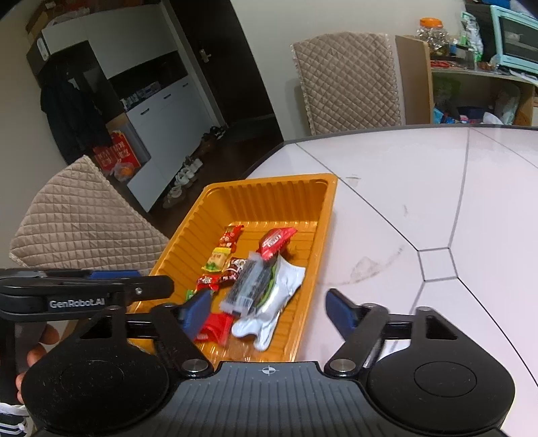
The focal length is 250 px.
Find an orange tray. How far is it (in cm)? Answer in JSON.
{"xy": [299, 202], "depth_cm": 35.3}
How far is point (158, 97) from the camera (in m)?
2.020
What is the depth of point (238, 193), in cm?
38.4
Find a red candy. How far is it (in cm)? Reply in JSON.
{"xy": [277, 237], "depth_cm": 29.8}
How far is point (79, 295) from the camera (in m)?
0.107
